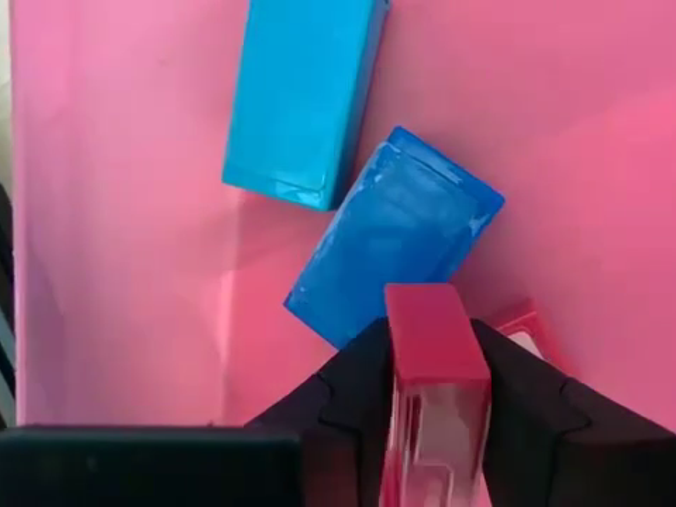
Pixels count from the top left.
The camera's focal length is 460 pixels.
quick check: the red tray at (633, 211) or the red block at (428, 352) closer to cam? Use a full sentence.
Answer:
Between the red tray at (633, 211) and the red block at (428, 352), the lens is nearest to the red block.
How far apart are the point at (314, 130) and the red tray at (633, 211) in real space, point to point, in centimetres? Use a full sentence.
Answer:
Measured point to point, the point at (314, 130) and the red tray at (633, 211) are 9.1 centimetres apart.
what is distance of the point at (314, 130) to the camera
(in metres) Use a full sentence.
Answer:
The range from the camera to the point at (314, 130) is 0.123 metres.
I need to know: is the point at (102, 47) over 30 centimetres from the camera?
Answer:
no
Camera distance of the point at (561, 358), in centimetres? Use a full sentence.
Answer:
Looking through the camera, the point at (561, 358) is about 12.7 centimetres away.
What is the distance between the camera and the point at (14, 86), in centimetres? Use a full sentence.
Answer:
The depth of the point at (14, 86) is 17.5 centimetres.
